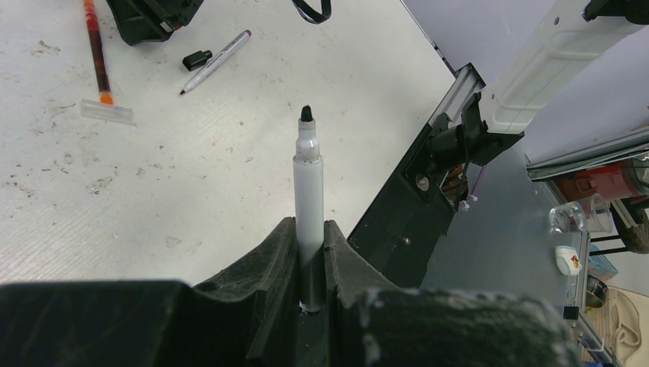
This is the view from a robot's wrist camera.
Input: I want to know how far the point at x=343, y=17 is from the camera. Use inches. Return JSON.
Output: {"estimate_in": 21.5}
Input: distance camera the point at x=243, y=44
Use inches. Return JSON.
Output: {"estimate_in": 16.3}
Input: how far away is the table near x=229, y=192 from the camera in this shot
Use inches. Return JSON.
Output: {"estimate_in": 14.0}
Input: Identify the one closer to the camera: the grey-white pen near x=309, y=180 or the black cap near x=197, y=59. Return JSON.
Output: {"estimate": "grey-white pen"}
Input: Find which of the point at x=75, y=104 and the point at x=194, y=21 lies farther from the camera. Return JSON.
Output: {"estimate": "point at x=194, y=21"}
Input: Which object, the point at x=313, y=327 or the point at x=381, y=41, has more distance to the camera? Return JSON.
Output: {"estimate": "point at x=381, y=41"}
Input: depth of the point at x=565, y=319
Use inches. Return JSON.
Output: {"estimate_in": 27.1}
